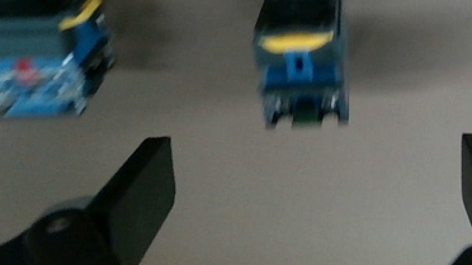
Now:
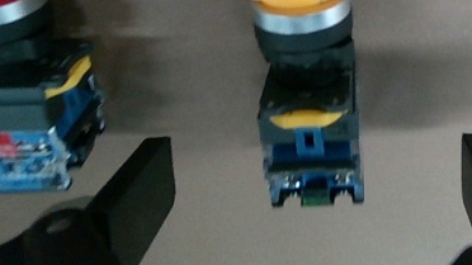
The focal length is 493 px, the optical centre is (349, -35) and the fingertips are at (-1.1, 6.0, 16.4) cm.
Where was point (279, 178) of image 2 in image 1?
[272, 99]
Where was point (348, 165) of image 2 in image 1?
[334, 86]
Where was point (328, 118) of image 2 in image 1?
[315, 42]
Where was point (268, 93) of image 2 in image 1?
[261, 20]
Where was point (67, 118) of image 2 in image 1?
[80, 50]
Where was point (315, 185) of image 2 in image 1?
[304, 106]
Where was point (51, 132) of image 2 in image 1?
[66, 61]
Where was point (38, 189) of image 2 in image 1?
[54, 115]
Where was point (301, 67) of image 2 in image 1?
out of view
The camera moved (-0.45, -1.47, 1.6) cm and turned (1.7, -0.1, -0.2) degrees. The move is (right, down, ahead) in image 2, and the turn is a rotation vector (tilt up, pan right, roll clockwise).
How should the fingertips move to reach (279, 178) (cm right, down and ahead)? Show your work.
Same point in image 1: (272, 99)
Lens distortion: small
Corrected for the turn = (272, 99) rotated by (-1.7, 0.1, 0.2) degrees = (272, 115)
Disparity in y = 115 - 178 = -63 px
Pixels from centre = 115 - (-35) = 150 px
Depth = (focal length · move down - pixels from centre · move ahead) / disparity = (493 · (-1.47) - 150 · 1.6) / (-63) = (-724.71 - 240) / (-63) = -964.71 / (-63) = 15.3 cm
Right of the camera = (x - centre x) · depth / focal length = (279 - 349) · 15.3 / 493 = -2.2 cm
Down from the camera = (y - centre y) · depth / focal length = (178 - (-35)) · 15.3 / 493 = 6.6 cm
From the fingertips = (right, down, depth) - fingertips = (-2.2, 6.6, 15.3) - (-1.1, 6.0, 16.4) = (-1.1, 0.6, -1.1) cm
Between the fingers? yes
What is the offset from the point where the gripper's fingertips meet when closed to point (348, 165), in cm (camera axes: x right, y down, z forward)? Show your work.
Same point in image 1: (334, 86)
Lens distortion: small
Corrected for the turn = (334, 86) rotated by (-1.7, 0.1, 0.2) degrees = (334, 102)
Disparity in y = 102 - 165 = -63 px
Pixels from centre = 102 - (-35) = 137 px
Depth = (focal length · move down - pixels from centre · move ahead) / disparity = (493 · (-1.47) - 137 · 1.6) / (-63) = (-724.71 - 219.2) / (-63) = -943.91 / (-63) = 15.0 cm
Right of the camera = (x - centre x) · depth / focal length = (348 - 349) · 15.0 / 493 = 0.0 cm
Down from the camera = (y - centre y) · depth / focal length = (165 - (-35)) · 15.0 / 493 = 6.1 cm
From the fingertips = (right, down, depth) - fingertips = (0.0, 6.1, 15.0) - (-1.1, 6.0, 16.4) = (1.1, 0.1, -1.4) cm
Between the fingers? yes
